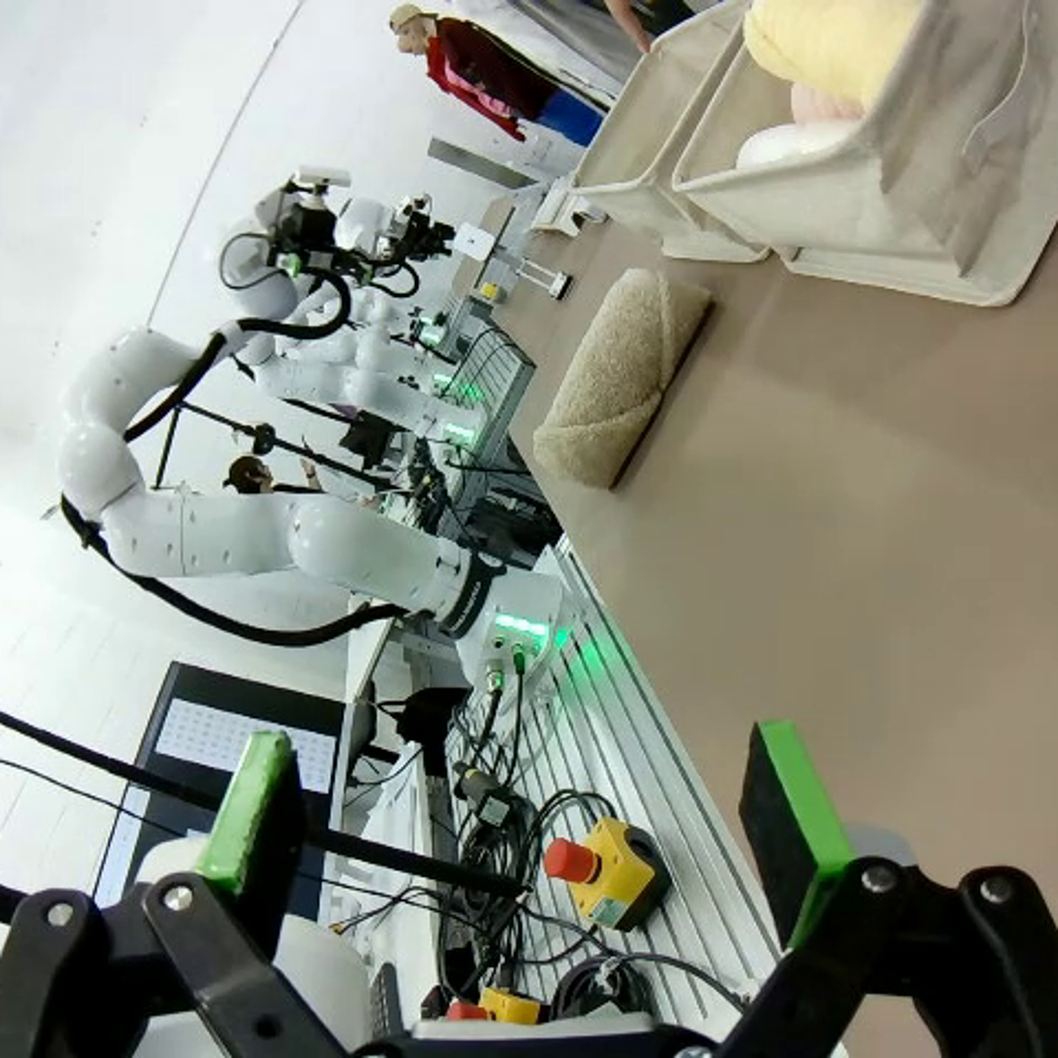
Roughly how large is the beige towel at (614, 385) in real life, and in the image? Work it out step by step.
True size ≈ 20.4 cm
Edge pixels: (566, 477), (669, 280)
Apparent size = √((669 − 566)² + (477 − 280)²) = 222 px
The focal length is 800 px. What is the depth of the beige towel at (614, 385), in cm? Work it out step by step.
Distance from the camera = focal length × true size ÷ apparent size = 800 × 20.4 ÷ 222 = 73.5 cm
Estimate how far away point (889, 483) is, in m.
0.415
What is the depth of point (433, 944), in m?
0.993
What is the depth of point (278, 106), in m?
4.272
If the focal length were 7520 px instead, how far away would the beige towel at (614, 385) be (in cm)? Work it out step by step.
Distance from the camera = focal length × true size ÷ apparent size = 7520 × 20.4 ÷ 222 = 691.0 cm
